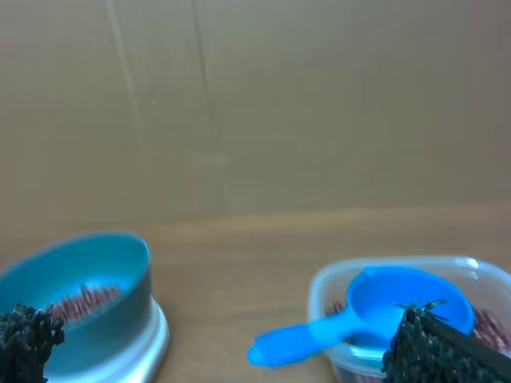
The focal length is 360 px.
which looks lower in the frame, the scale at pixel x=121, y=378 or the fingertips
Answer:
The scale at pixel x=121, y=378
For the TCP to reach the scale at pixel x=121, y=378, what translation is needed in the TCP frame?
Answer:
Left: 9.1 centimeters, down: 20.4 centimeters, forward: 14.5 centimeters
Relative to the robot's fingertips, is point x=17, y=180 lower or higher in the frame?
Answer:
Higher
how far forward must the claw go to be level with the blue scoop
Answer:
17.3 centimeters
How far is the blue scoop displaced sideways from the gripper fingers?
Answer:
Right: 13.6 centimeters
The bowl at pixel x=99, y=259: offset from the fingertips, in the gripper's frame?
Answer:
Left: 14.8 centimeters, down: 16.9 centimeters, forward: 27.6 centimeters
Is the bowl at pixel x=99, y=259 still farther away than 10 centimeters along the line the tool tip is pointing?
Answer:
Yes
